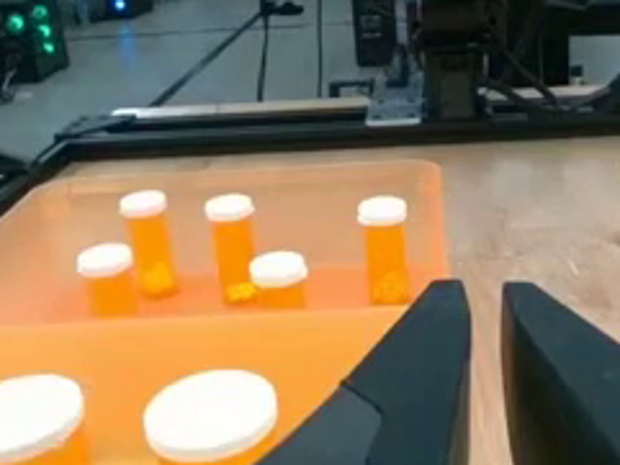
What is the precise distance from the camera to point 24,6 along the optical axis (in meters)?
4.658

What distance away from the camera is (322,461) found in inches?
2.50

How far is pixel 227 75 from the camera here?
12.821ft

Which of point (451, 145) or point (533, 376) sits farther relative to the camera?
point (451, 145)

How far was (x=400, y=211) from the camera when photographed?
453 mm

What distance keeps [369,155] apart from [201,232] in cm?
23.5

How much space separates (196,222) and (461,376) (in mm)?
467

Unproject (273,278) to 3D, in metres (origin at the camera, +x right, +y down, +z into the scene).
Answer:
(-0.016, 0.021, 0.400)

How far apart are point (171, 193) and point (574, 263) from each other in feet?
0.835

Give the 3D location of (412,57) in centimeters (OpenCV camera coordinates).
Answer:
(10.1, -17.1, 79.8)

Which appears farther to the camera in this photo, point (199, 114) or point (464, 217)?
point (199, 114)

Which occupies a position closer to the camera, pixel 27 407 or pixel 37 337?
pixel 27 407

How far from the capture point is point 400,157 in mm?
716

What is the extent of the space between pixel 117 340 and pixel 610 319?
255 mm

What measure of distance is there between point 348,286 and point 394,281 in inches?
1.83

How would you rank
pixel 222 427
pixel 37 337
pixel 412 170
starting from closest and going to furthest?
1. pixel 222 427
2. pixel 37 337
3. pixel 412 170

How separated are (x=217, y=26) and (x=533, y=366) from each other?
5102 mm

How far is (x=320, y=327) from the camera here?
350mm

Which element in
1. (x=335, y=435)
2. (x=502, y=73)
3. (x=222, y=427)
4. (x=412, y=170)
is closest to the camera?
(x=335, y=435)

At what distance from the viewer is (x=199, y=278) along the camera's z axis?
539 mm

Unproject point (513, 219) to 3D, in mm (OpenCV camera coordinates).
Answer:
(143, -9, 573)

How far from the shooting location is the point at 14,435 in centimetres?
29.6

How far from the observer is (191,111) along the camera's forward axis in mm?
861
